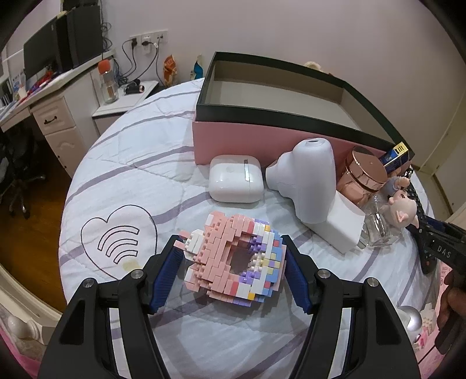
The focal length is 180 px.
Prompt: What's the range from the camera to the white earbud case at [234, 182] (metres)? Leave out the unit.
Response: 0.133

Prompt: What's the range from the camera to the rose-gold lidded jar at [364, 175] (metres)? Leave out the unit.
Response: 0.115

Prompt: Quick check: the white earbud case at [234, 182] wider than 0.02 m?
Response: Yes

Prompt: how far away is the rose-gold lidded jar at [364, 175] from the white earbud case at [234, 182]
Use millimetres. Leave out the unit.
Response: 108

